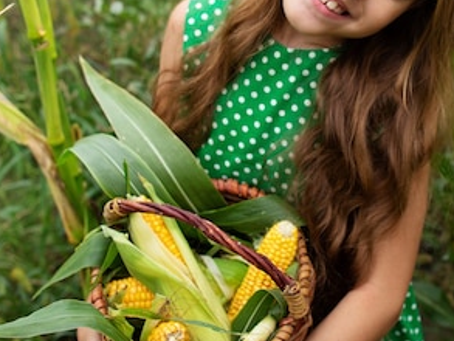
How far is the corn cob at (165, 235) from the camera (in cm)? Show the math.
Opposite edges: (146, 213), (184, 264)
True span ≈ 7.6 cm
Apparent span = √((184 - 146)² + (264 - 213)²) = 64 px
Focal length ≈ 780 px
Distance from the camera = focal length × true span / apparent span = 780 × 7.6 / 64 = 92.6 cm
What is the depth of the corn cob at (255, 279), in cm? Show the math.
Opposite edges: (282, 220), (232, 320)
True span ≈ 13.8 cm
Apparent span = √((282 - 232)² + (320 - 220)²) = 112 px
Distance from the camera = focal length × true span / apparent span = 780 × 13.8 / 112 = 96.1 cm
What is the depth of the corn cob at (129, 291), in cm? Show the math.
Opposite edges: (104, 292), (153, 294)
True span ≈ 5.8 cm
Apparent span = √((153 - 104)² + (294 - 292)²) = 49 px
Distance from the camera = focal length × true span / apparent span = 780 × 5.8 / 49 = 92.3 cm
